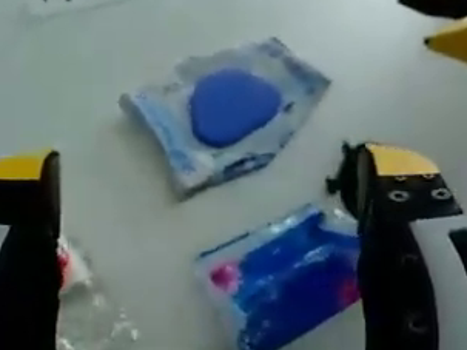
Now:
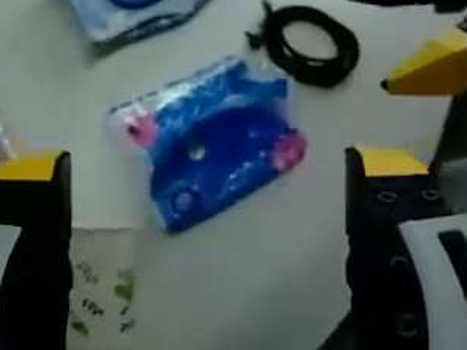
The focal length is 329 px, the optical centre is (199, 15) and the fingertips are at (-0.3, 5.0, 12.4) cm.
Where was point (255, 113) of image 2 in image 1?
[330, 265]
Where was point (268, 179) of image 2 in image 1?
[335, 312]
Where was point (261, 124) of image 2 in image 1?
[334, 273]
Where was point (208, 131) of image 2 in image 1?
[289, 284]
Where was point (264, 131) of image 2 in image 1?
[335, 278]
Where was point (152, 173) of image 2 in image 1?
[240, 328]
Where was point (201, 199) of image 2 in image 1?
[274, 335]
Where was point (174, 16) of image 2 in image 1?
[260, 158]
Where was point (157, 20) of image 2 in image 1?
[243, 163]
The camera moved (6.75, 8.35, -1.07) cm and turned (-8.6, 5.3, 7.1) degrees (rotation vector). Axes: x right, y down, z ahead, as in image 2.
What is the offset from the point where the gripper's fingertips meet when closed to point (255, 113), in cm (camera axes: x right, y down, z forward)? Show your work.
Same point in image 1: (330, 265)
Lens distortion: too large to triangulate
Estimated depth ≈ 24.6 cm
Right of the camera ≈ 4.4 cm
Down from the camera ≈ 7.7 cm
From the fingertips = (right, down, depth) − fingertips = (4.4, 7.7, 24.6) − (-0.3, 5.0, 12.4) = (4.7, 2.7, 12.2) cm
Would the fingertips close on that exact spot? no
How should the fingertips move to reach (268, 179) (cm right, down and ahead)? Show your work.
Same point in image 1: (335, 312)
Lens distortion: too large to triangulate
Estimated depth ≈ 22.3 cm
Right of the camera ≈ 5.3 cm
Down from the camera ≈ 12.5 cm
From the fingertips = (right, down, depth) − fingertips = (5.3, 12.5, 22.3) − (-0.3, 5.0, 12.4) = (5.6, 7.5, 9.9) cm
Would the fingertips close on that exact spot? no
